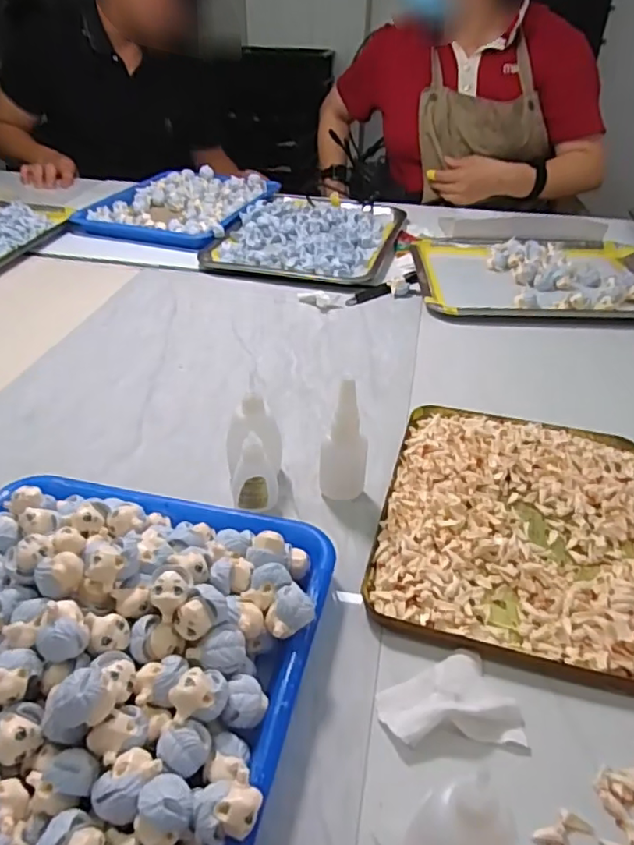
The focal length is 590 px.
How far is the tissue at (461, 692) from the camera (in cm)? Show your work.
Opposite edges: (375, 706), (520, 707)
Real size ≈ 8.1 cm
Size in pixels = √((520 − 375)² + (707 − 706)²) = 145 px
Distance from the camera = focal length × real size ÷ size in pixels = 590 × 8.1 ÷ 145 = 33.0 cm
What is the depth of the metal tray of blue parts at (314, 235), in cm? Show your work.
Opposite edges: (202, 250), (381, 268)
Real size ≈ 28.7 cm
Size in pixels = √((381 − 202)² + (268 − 250)²) = 180 px
Distance from the camera = focal length × real size ÷ size in pixels = 590 × 28.7 ÷ 180 = 94.1 cm
